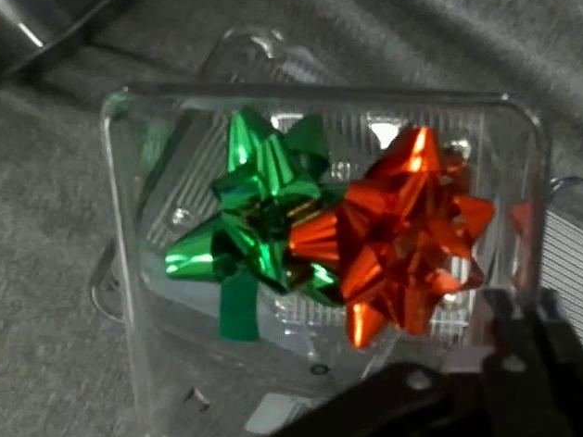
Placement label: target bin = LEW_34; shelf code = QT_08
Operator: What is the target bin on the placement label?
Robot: The target bin is LEW_34.
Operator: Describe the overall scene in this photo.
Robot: Two shiny gift bows, one green and one orange-red, sit in a clear plastic container. More clear ridged plastic lies beneath it on a grey fabric surface. A dark gripper reaches in from the lower right.
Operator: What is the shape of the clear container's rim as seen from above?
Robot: Roughly rectangular with rounded corners
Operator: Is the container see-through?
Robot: Yes, it's transparent.
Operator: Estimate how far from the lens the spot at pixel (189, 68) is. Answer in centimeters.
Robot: Roughly 29.8 cm
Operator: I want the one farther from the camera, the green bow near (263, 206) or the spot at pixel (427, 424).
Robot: The green bow near (263, 206)
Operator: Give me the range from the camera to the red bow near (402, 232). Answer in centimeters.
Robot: Roughly 16.9 cm
